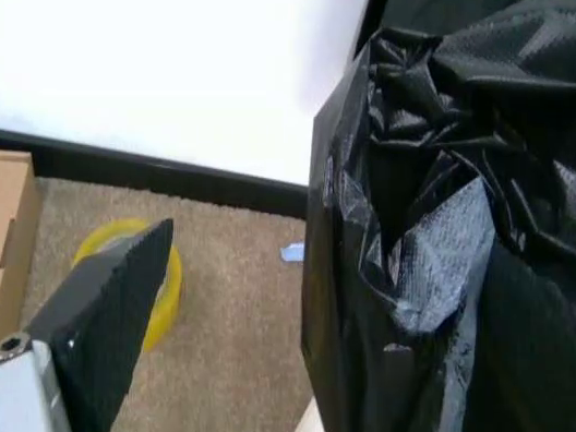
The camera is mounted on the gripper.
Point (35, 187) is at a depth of forty-four centimetres.
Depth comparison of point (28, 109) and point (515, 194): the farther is point (28, 109).
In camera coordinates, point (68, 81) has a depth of forty centimetres.
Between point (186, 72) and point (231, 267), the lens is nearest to point (186, 72).
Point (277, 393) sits forty-four centimetres from the camera.
